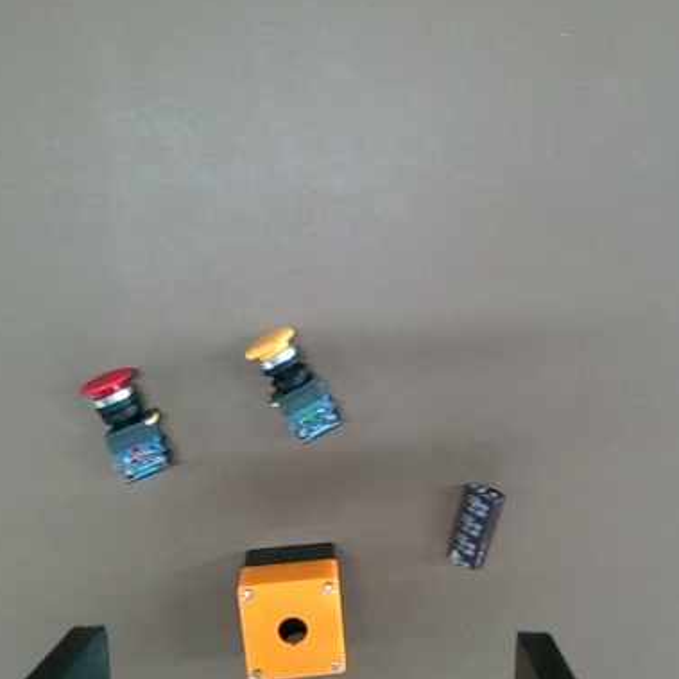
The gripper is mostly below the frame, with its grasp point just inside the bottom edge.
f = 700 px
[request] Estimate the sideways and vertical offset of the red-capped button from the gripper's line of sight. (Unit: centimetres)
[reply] The end effector points straight at the red-capped button after shifting 16.2 cm left and 3.3 cm up.
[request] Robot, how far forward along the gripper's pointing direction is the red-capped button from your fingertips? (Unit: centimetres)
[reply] The approach-axis offset between the TCP and the red-capped button is 33.3 cm.
